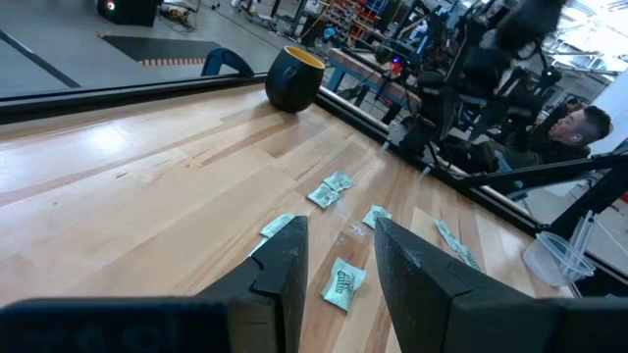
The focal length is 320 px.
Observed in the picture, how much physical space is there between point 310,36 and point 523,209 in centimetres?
356.4

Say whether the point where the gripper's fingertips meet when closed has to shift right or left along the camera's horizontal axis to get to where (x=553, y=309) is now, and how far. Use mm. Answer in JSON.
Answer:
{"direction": "right", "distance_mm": 18}

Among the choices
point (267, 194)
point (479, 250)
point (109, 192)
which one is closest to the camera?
point (109, 192)

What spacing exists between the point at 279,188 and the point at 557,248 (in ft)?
1.722

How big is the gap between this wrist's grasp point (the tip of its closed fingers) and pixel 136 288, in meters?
0.193

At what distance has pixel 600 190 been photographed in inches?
24.09

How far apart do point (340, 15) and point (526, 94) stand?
3.623 meters

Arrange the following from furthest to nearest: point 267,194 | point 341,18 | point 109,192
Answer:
1. point 341,18
2. point 267,194
3. point 109,192

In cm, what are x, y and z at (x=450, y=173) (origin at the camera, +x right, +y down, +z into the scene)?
(30.8, -1.5, 72.4)

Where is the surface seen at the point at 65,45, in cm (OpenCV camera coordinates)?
(-164.1, -87.8, 205.9)

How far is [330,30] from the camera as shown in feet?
11.942

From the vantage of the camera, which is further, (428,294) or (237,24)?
(237,24)

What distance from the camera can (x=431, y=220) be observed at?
0.537m

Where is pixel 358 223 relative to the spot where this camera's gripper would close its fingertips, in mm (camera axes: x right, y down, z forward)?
(47, 39, 318)

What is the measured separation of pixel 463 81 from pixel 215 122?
0.392 metres

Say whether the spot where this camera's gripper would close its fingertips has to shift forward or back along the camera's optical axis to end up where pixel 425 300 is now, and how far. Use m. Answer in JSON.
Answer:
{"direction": "back", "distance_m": 0.039}

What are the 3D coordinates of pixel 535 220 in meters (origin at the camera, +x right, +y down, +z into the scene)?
(0.521, 0.096, 0.748)

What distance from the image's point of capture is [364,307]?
0.311 metres

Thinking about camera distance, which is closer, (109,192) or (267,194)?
(109,192)

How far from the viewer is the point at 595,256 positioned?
0.731 meters

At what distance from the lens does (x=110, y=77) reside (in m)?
2.002

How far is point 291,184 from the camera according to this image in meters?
0.430

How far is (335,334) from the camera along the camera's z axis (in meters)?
0.272

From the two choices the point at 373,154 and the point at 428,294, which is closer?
the point at 428,294

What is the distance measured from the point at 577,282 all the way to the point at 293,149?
2.229 ft

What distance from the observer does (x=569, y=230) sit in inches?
25.45

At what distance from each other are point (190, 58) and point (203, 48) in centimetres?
42.9
